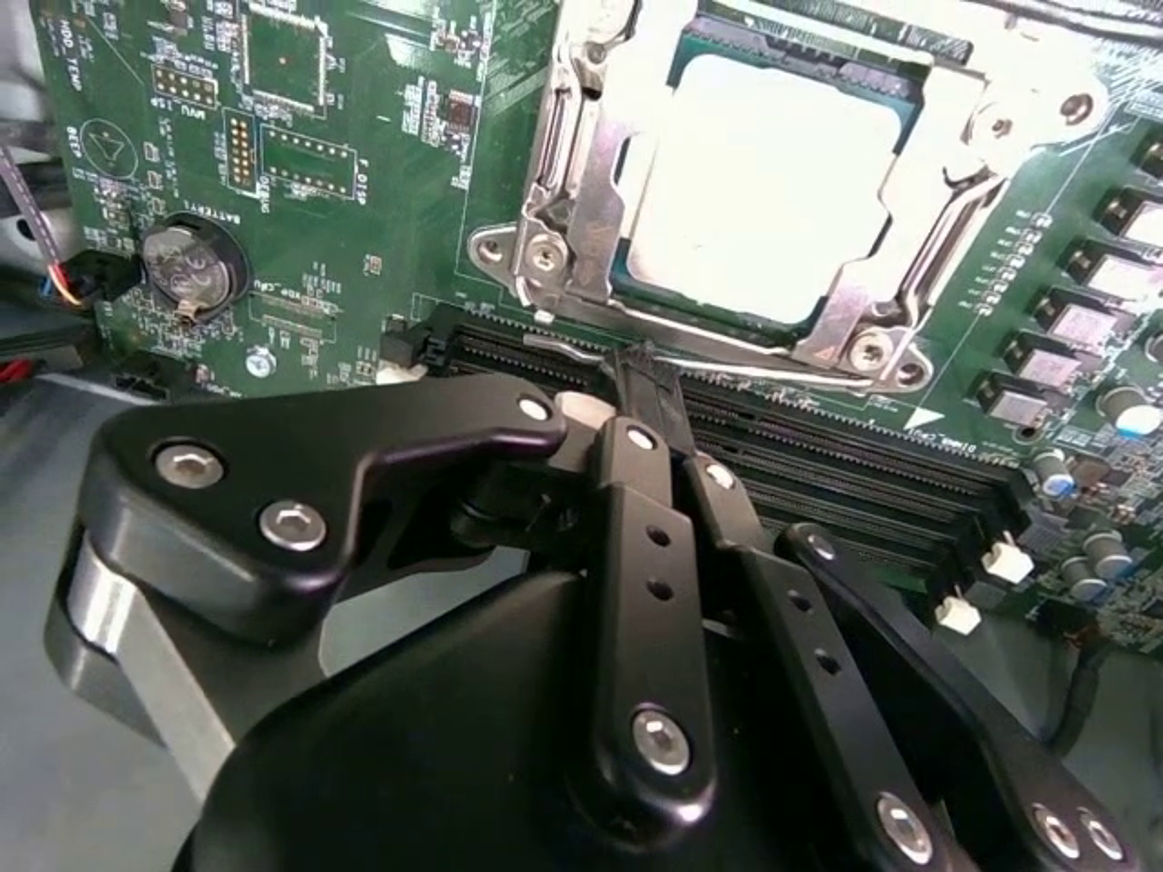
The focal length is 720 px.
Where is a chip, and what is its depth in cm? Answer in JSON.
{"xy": [764, 175], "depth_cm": 12.8}
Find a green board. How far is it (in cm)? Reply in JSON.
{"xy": [362, 108], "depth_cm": 13.9}
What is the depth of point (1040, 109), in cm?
12.0
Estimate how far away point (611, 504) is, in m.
0.097
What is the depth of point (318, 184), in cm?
15.0
